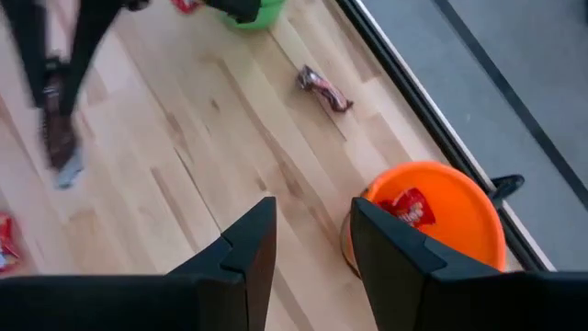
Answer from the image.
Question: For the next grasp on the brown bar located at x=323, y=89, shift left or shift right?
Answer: right

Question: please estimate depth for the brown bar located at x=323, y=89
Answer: ~45.7 cm

